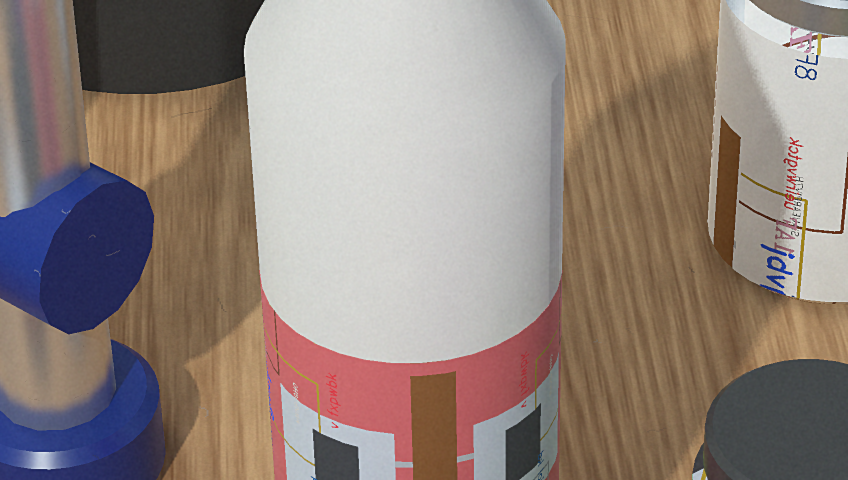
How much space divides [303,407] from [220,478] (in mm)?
169

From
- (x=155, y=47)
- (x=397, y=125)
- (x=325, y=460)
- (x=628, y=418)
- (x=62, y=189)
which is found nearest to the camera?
(x=397, y=125)

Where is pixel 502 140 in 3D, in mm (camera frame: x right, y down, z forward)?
(21, -26, 727)

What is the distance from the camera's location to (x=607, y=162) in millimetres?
1092

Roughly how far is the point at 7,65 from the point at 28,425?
0.486ft

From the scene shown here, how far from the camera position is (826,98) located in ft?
3.14

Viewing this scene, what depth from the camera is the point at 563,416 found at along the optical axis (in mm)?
976

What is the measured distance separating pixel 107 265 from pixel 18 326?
38 mm

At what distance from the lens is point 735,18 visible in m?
0.97

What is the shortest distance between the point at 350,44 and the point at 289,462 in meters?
0.16

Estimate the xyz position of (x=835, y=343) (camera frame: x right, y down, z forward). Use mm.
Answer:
(151, 38, 1004)

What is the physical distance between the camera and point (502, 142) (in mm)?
727

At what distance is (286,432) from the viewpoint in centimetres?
80.9

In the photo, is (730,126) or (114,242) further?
(730,126)

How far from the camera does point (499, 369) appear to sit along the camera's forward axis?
77.6 centimetres

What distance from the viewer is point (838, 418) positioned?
74.6cm

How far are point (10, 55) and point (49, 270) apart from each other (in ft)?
0.24

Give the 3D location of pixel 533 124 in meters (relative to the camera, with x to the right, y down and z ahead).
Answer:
(0.029, -0.031, 0.733)

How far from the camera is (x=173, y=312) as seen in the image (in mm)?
1025

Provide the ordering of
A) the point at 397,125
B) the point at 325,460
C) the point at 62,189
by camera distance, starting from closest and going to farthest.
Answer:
1. the point at 397,125
2. the point at 325,460
3. the point at 62,189

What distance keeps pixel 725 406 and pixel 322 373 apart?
115 millimetres

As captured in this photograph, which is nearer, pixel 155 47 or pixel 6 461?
pixel 6 461

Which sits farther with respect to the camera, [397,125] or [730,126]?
[730,126]
